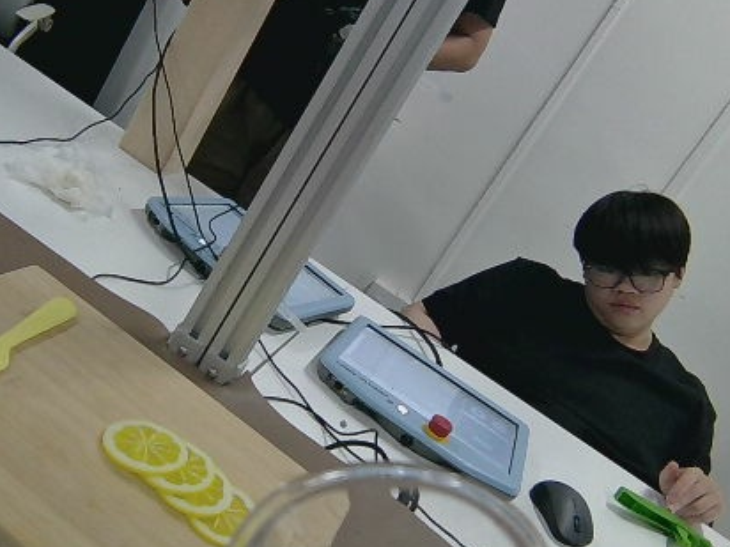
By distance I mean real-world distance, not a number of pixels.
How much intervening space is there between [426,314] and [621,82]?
114.8cm

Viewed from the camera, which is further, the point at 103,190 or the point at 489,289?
the point at 489,289

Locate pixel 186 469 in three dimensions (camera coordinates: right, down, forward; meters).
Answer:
(-0.120, 0.133, 0.555)

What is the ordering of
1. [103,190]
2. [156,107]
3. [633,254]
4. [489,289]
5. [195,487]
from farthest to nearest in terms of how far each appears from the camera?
1. [489,289]
2. [633,254]
3. [156,107]
4. [103,190]
5. [195,487]

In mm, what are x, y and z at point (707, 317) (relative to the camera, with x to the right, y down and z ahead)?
(1013, 129, 2514)

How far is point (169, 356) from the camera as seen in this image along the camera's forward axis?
0.698m

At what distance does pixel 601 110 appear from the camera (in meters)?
2.430

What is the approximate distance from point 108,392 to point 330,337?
0.615m

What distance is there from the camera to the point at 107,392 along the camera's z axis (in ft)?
1.958

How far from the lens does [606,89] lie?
241.4cm

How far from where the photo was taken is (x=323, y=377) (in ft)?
3.495

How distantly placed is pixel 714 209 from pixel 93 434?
224.8cm

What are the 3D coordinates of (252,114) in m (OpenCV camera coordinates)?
(-0.234, -0.332, 1.681)

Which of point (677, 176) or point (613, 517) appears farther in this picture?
point (677, 176)

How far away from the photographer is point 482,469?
103.2 cm

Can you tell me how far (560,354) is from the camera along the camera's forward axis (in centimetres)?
154.8

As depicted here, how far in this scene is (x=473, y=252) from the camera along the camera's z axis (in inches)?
102.62

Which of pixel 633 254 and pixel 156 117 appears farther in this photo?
pixel 633 254

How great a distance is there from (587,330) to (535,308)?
100mm

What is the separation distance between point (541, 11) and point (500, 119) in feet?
1.093

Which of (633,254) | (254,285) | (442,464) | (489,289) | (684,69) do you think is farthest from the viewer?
(684,69)

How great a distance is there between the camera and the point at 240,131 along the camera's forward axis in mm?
1689

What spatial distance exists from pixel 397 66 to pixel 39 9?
6.908ft
